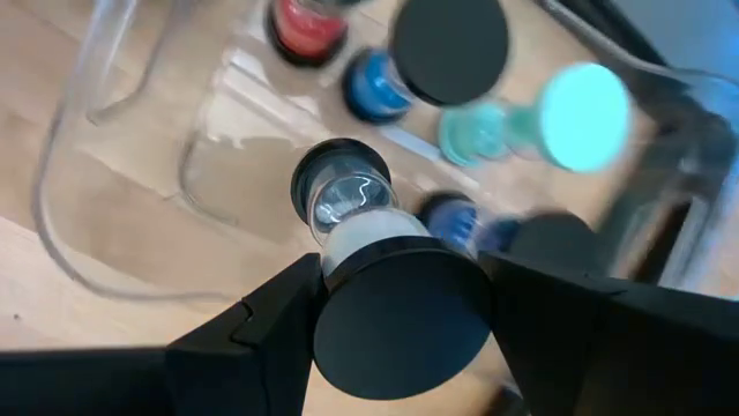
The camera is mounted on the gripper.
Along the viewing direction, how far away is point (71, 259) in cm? 20.0 cm
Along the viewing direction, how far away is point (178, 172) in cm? 20.9 cm
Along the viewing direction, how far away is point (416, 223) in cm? 10.9 cm
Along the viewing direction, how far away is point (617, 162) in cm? 28.8 cm
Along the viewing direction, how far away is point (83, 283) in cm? 20.3 cm
